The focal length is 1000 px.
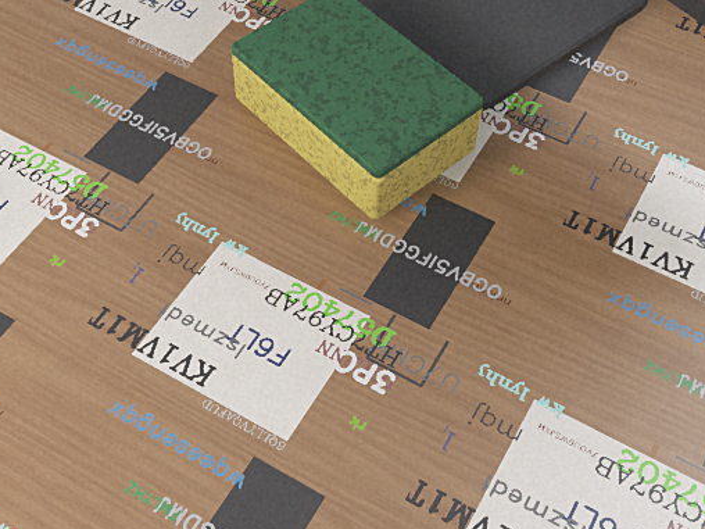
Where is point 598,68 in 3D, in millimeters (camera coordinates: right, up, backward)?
(138, 110, -563)

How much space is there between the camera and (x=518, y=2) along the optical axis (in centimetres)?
57.8

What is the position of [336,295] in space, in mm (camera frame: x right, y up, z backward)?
(-8, -14, -472)

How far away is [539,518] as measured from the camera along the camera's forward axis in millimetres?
414

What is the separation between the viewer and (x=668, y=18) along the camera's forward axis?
588 mm

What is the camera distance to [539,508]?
0.416 m

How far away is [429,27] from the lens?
56.4 centimetres

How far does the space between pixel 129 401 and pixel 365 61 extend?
0.206 m

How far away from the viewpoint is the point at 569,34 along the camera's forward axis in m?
0.564

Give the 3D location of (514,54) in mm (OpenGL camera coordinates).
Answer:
(89, 116, -553)

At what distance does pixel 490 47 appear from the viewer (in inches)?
21.87

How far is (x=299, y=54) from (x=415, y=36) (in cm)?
8.4

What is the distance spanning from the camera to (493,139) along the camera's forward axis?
53.1 centimetres

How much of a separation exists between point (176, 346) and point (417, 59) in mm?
190

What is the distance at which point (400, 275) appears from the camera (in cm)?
48.0
